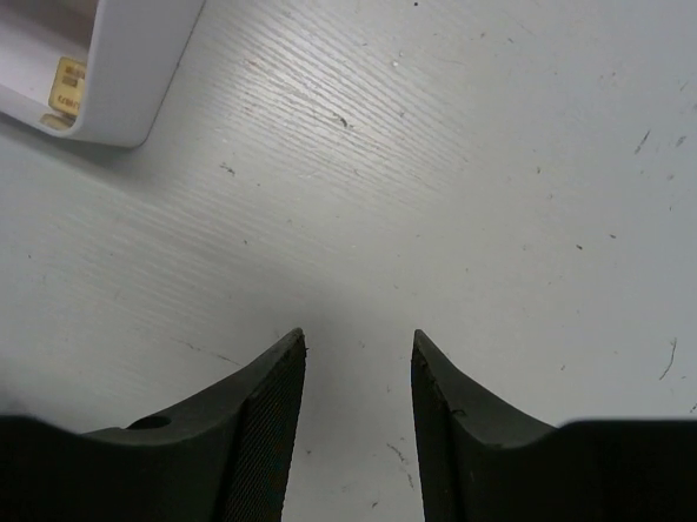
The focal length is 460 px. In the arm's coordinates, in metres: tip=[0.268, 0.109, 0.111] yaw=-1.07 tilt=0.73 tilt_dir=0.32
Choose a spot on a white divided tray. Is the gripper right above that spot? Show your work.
White divided tray: pixel (130, 41)
Spot straight below the gripper: (335, 287)
Gap right in the picture ≈ -0.074 m
Gap up in the picture ≈ 0.098 m
Picture right, in the arm's axes = (cos(yaw), sin(yaw)) = (cos(-1.07), sin(-1.07)) = (0.480, -0.877)
Picture up, in the arm's axes = (-sin(yaw), cos(yaw)) = (0.877, 0.480)
Move = gap right · picture right + gap up · picture up = -0.074 · (0.480, -0.877) + 0.098 · (0.877, 0.480) = (0.050, 0.112) m
Target = tip + move = (0.268, 0.109) + (0.050, 0.112) = (0.318, 0.221) m
Length of the move = √(0.050² + 0.112²) = 0.123 m
Lined up (within 0.02 m)? 0.123 ≥ 0.02, so no
